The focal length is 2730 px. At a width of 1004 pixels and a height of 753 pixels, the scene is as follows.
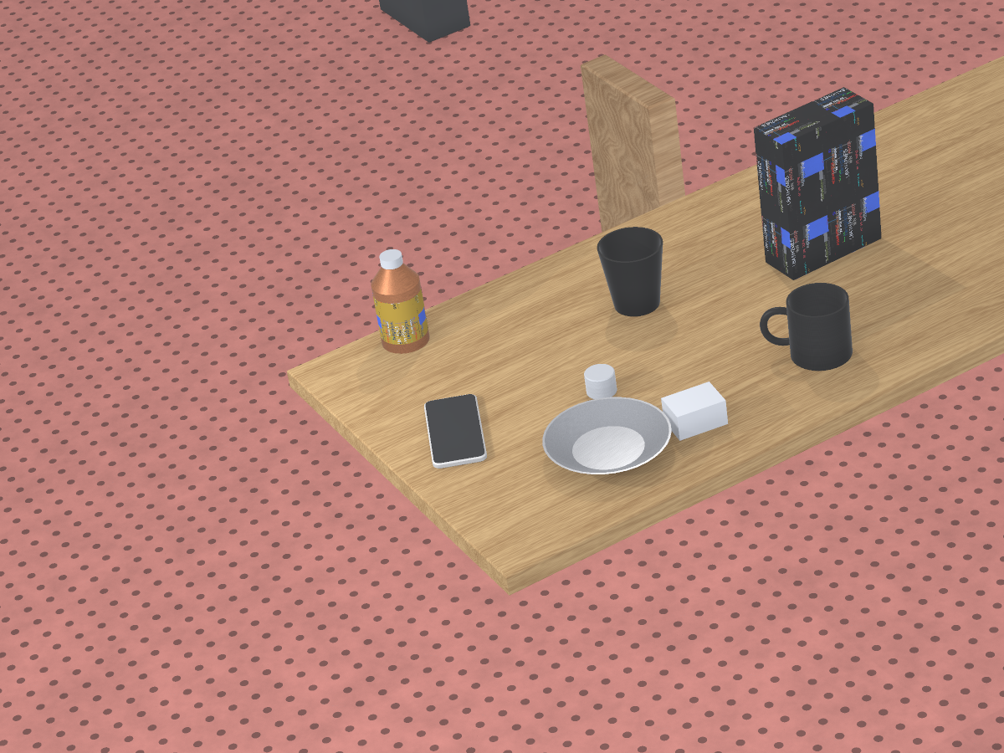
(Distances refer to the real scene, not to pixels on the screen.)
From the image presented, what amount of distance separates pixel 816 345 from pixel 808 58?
2.735 m

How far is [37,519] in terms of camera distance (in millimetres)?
5085

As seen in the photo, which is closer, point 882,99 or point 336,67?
point 882,99

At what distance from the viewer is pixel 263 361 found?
5426 millimetres

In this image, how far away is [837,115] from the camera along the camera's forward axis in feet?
11.941

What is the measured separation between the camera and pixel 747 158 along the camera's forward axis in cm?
582.6

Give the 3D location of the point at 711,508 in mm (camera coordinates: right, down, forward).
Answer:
(373, 234, 4849)

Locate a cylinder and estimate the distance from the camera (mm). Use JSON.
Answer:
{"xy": [600, 381], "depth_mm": 3529}

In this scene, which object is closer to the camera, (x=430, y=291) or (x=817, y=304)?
(x=817, y=304)

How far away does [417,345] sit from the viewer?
3.695m

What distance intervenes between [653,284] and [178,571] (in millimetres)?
1534

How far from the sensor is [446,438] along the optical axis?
3.507 metres

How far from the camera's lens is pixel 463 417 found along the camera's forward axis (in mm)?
3540

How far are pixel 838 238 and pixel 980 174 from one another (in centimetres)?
28.4

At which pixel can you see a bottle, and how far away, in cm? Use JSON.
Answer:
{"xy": [399, 305], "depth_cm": 365.2}

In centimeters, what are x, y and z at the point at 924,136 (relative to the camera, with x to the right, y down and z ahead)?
(61.7, -35.0, 398.5)

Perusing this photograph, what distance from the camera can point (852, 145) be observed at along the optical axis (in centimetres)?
366.7

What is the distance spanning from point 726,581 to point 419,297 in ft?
3.983
